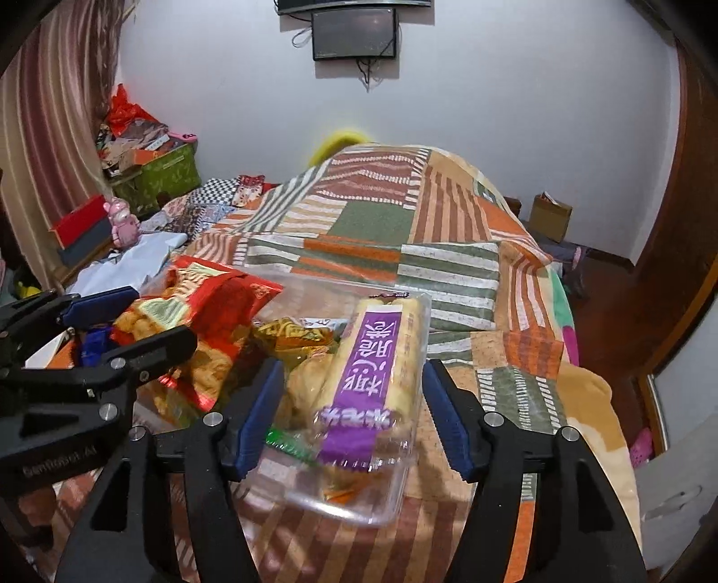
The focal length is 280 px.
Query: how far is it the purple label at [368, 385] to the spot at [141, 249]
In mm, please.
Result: ~929 millimetres
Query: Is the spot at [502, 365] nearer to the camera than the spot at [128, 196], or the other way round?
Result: The spot at [502, 365]
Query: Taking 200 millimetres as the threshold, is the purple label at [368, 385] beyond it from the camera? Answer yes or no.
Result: No
